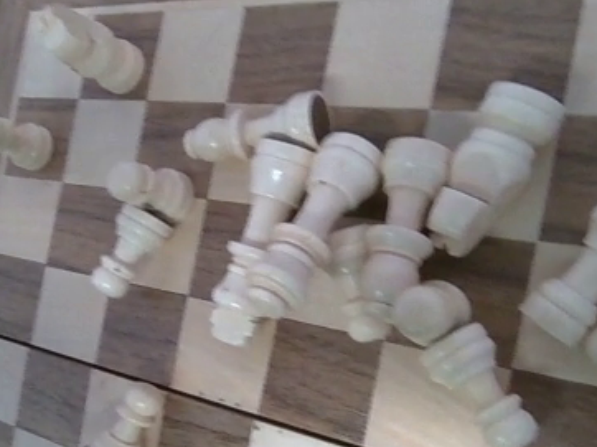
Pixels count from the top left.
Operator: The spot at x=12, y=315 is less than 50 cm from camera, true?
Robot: yes
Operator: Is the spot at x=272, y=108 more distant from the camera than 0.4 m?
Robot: no
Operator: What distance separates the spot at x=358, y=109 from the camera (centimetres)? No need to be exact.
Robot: 18 cm
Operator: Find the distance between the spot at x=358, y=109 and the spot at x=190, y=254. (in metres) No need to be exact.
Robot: 0.06 m
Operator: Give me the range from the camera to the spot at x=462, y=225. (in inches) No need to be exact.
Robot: 6 in
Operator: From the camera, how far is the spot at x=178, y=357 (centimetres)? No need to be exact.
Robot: 19 cm
